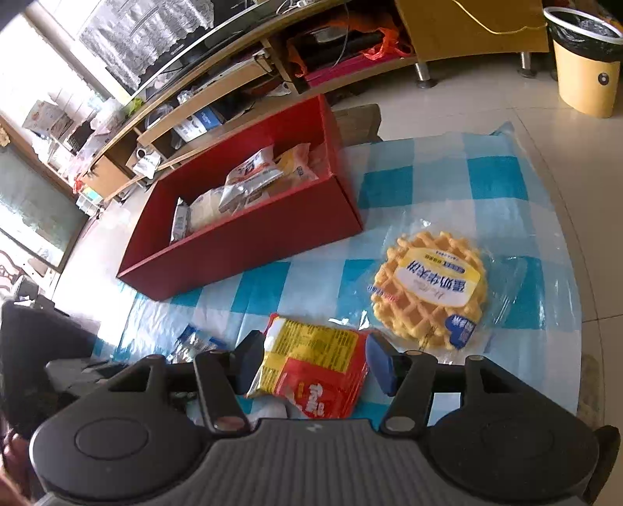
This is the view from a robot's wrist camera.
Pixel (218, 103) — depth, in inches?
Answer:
Approx. 36.9 inches
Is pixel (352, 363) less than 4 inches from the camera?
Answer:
No
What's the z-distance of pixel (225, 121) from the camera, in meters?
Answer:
Approx. 0.985 meters
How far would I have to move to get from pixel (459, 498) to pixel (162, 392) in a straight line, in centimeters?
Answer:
Approx. 7.2 centimeters
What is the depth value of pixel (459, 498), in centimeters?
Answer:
Approx. 3.3 centimeters
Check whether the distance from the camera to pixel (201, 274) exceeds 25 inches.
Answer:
No
